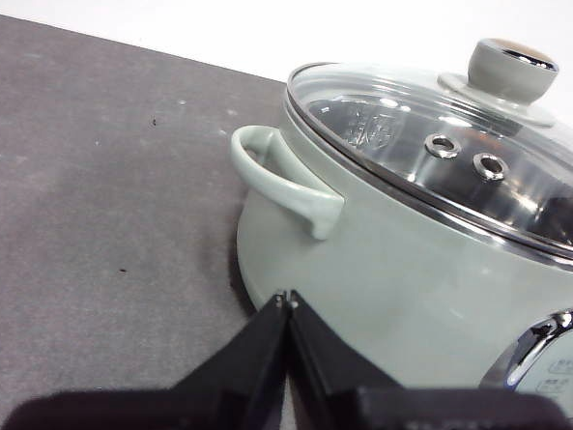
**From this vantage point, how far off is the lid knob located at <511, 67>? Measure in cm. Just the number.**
23.3

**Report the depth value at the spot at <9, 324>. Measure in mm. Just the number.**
244

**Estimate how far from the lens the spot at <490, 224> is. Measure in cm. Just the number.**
18.2

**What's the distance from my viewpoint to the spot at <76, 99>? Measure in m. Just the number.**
0.482

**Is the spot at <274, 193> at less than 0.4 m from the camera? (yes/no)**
yes

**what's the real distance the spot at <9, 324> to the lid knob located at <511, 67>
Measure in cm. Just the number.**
30.5

